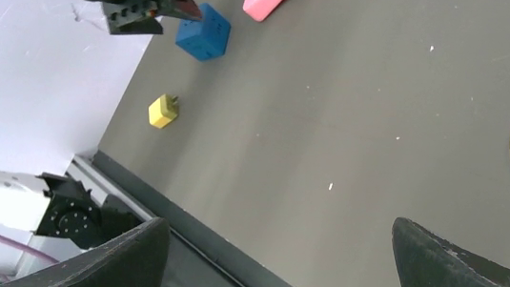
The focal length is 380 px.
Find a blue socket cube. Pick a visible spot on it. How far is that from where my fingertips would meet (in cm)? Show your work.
Where the fingertips would meet: pixel (280, 224), depth ≈ 14.9 cm
Blue socket cube: pixel (204, 37), depth ≈ 57.0 cm
Ahead = object depth − fingertip depth = 57.0 − 14.9 = 42.1 cm
Right of the fingertips ≈ -12.7 cm
Down from the fingertips ≈ -22.9 cm
Total distance = √(ahead² + right² + down²) = √(42.1² + (-12.7)² + (-22.9)²) = 49.6 cm
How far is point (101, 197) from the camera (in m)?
0.685
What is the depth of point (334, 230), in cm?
40.5
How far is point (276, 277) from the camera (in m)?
0.432
